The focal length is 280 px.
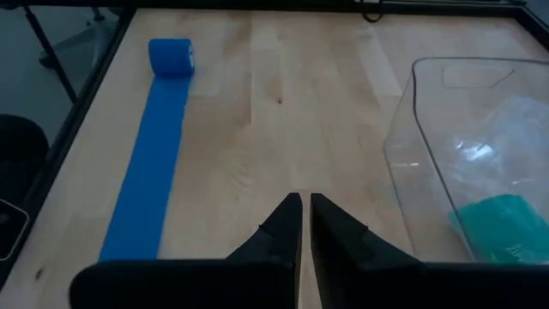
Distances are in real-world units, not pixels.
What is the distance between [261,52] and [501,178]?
346 millimetres

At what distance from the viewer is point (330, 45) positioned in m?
0.452

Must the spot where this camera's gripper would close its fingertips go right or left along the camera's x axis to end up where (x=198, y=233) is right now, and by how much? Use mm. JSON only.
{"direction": "left", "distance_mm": 84}

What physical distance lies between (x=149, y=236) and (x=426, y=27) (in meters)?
0.553

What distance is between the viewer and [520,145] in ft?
0.899

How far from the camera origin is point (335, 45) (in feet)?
1.487

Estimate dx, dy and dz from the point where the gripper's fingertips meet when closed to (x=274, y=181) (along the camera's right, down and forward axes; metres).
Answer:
(-0.013, 0.009, 0.189)

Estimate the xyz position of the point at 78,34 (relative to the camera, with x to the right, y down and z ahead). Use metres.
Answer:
(-1.103, -0.667, 1.533)

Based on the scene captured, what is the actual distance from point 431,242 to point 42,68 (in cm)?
192.5

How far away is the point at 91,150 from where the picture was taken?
309 mm

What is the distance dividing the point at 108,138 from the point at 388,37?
454 millimetres

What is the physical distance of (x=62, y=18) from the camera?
161.2 cm

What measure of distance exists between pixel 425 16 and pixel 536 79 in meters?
0.297

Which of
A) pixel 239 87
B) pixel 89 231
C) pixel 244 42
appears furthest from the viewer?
pixel 244 42

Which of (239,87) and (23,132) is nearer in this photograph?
(239,87)

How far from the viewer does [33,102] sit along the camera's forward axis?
133.3cm

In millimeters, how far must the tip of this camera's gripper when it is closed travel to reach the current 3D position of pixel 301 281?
160

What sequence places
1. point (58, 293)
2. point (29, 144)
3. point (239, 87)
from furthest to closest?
point (29, 144) > point (239, 87) > point (58, 293)

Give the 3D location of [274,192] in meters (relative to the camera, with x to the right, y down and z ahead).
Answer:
(-0.004, 0.039, 0.290)

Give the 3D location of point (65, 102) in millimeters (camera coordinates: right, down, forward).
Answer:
(-1027, -255, 1341)

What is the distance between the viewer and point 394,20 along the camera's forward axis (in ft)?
1.678

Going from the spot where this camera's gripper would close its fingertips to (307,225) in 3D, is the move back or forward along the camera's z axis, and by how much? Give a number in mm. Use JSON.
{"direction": "forward", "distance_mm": 158}

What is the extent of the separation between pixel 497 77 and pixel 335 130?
6.85 inches

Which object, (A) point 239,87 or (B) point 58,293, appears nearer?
(B) point 58,293

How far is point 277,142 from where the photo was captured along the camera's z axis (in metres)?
0.330

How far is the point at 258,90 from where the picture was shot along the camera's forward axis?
0.380m

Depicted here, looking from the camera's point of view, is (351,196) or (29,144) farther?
(29,144)
